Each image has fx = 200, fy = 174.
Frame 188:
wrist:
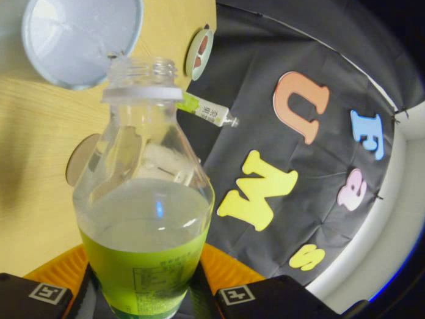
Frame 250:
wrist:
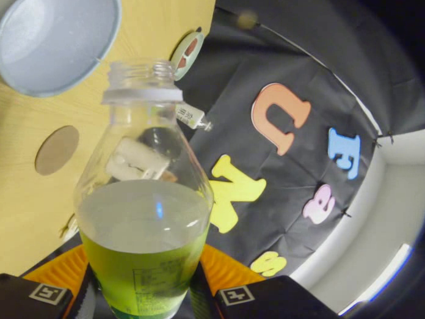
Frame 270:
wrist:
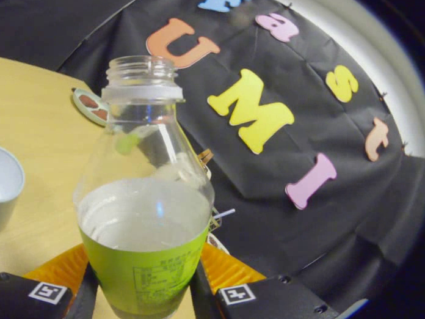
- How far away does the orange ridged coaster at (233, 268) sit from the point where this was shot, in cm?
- roughly 10.1 cm
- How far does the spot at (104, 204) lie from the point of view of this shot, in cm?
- roughly 6.7 cm
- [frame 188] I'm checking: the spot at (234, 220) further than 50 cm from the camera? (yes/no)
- yes
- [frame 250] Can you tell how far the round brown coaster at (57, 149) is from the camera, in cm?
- roughly 31.9 cm
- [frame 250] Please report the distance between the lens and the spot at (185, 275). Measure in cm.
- roughly 8.9 cm
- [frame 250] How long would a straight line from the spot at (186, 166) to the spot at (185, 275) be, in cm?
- roughly 6.8 cm
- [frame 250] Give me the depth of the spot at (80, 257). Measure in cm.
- roughly 8.8 cm
